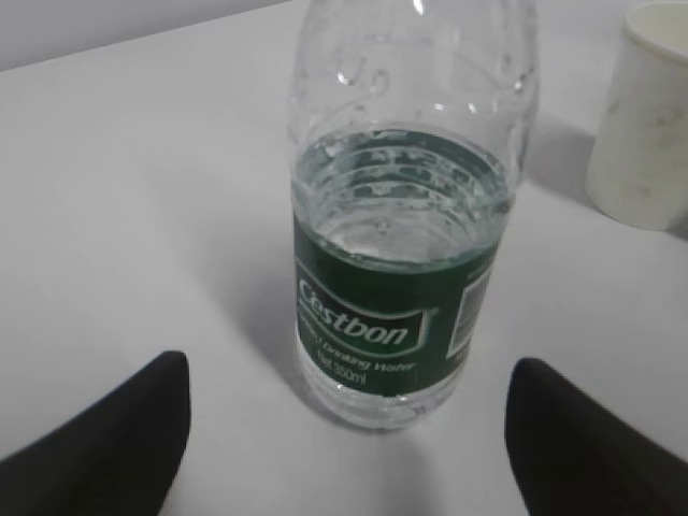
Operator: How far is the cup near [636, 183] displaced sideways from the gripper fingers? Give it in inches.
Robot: Right: 5in.
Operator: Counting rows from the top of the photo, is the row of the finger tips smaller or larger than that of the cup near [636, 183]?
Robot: Larger.
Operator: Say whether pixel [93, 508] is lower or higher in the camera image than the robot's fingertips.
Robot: Lower.
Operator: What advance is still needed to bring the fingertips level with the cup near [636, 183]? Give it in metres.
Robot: 0.14m.
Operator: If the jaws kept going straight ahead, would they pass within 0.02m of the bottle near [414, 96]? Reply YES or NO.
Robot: NO.
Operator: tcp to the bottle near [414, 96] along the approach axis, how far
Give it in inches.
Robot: 10in.
